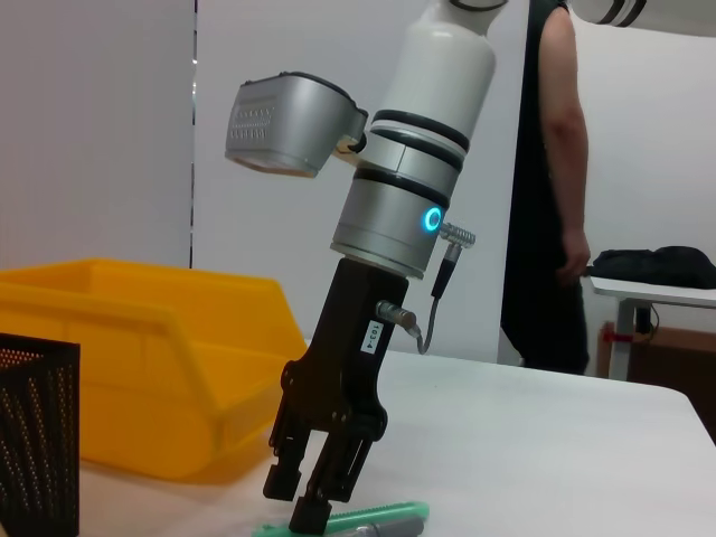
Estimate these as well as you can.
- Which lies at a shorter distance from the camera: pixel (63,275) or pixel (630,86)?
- pixel (63,275)
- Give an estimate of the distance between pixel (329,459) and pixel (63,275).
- about 31.8 cm
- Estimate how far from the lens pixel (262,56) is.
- about 82.6 cm
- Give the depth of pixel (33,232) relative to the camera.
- about 62.5 cm
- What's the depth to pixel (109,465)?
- about 46.9 cm
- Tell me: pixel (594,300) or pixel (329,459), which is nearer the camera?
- pixel (329,459)
